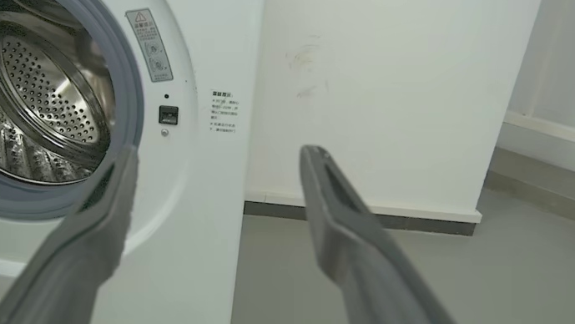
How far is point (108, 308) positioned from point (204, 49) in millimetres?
385

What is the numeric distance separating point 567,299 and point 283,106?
795mm

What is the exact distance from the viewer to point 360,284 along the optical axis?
81mm

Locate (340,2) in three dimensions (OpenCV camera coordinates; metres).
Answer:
(0.118, -0.370, 0.978)

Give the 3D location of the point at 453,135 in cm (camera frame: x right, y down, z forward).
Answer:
(41.2, -6.9, 113.9)

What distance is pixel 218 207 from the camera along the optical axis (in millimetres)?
499

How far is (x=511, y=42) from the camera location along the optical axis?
1.05 metres

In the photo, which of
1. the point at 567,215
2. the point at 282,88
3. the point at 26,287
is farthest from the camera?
the point at 567,215

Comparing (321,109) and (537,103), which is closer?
(321,109)

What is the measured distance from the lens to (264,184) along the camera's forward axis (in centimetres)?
115.6

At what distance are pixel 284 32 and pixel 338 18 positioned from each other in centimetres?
12.7

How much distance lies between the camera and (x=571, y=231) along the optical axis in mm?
1386

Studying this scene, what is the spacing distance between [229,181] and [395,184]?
779 millimetres

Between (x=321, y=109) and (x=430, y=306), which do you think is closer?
(x=430, y=306)

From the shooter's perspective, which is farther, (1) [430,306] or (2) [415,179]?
(2) [415,179]

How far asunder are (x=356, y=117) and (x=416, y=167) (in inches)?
8.46

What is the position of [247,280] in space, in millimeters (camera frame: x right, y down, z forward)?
(-94, 265, 948)

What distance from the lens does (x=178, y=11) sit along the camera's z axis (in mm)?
401

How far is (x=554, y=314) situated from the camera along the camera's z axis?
3.368ft

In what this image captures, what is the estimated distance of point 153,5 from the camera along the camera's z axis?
16.24 inches

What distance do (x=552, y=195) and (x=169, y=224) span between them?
1438mm

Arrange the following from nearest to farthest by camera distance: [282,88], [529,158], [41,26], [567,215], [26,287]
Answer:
1. [26,287]
2. [41,26]
3. [282,88]
4. [567,215]
5. [529,158]

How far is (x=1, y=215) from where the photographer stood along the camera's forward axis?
504mm
